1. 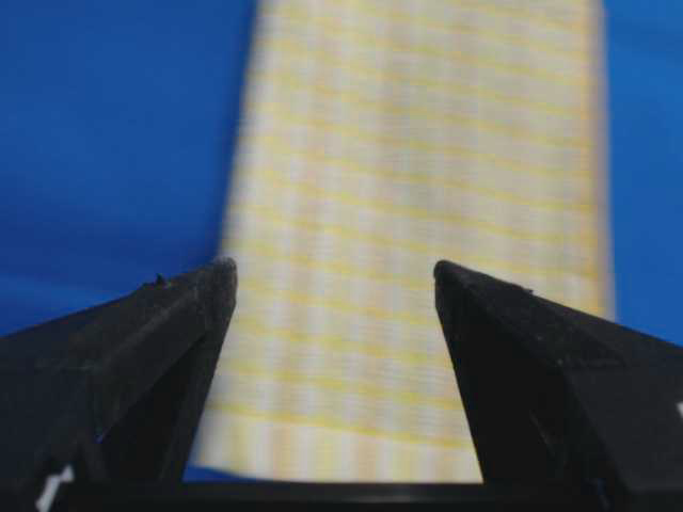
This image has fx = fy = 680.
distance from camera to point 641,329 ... 10 in.
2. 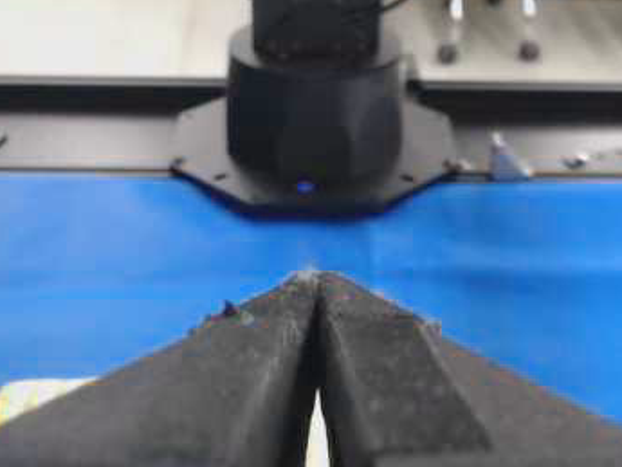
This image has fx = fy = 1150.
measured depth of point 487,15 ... 137 in.
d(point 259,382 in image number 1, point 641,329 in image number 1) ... 6 in.
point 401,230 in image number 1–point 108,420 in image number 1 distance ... 6 in.
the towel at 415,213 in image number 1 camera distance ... 10 in.
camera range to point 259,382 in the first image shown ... 9 in.
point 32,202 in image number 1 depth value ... 9 in.
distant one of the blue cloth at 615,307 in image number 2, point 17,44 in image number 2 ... Point 17,44 in image number 2.
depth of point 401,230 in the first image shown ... 10 in.
